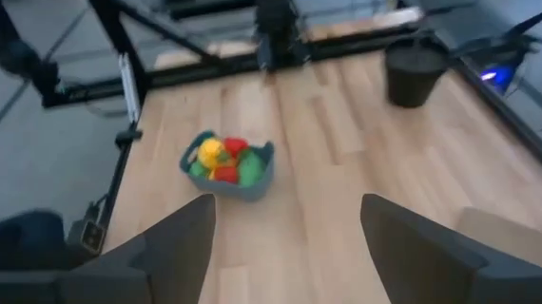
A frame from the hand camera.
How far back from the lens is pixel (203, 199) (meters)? 0.098m
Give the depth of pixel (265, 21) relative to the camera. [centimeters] 68.4cm
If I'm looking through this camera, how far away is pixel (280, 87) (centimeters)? 72.2cm
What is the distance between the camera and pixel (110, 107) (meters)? 0.806m
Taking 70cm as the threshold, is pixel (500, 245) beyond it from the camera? no
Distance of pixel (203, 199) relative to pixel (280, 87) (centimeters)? 64.7cm
